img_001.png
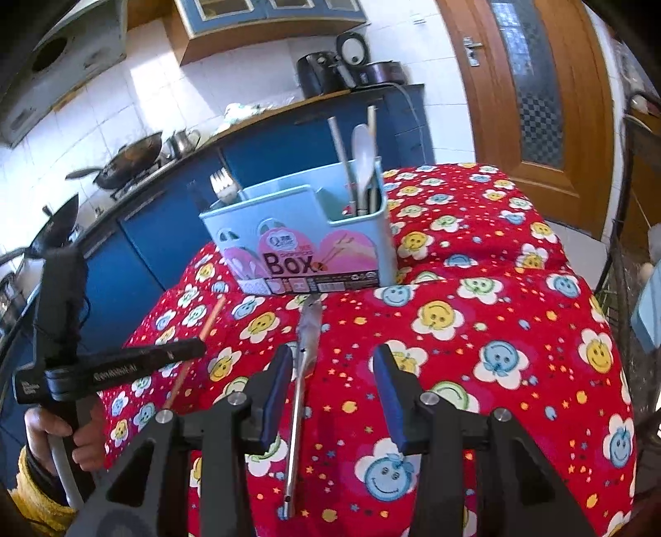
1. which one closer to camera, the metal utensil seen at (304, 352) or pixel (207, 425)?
pixel (207, 425)
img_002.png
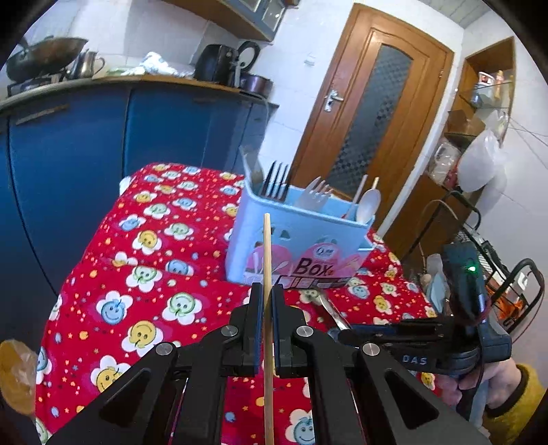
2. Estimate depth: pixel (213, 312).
0.201 m
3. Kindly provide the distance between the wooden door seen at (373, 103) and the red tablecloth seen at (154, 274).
1.615 m
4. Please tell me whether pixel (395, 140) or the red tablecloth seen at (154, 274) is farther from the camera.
pixel (395, 140)
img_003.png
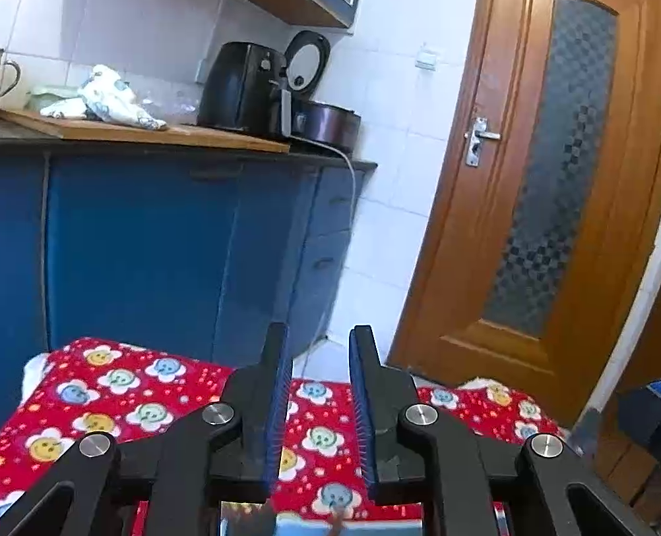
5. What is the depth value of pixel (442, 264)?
1.480 m
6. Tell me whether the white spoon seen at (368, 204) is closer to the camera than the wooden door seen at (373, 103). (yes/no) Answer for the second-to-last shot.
yes
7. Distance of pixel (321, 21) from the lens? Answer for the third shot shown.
1.413 m
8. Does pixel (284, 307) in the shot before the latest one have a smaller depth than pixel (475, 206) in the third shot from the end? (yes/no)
yes
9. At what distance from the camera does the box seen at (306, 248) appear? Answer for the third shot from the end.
0.225 m
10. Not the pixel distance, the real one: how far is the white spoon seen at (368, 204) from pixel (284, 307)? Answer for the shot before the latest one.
0.243 m
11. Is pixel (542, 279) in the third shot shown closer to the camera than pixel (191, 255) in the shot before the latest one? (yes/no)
no
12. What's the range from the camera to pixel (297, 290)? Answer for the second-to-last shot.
0.265 m
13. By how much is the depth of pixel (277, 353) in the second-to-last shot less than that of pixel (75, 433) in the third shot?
0.192 m
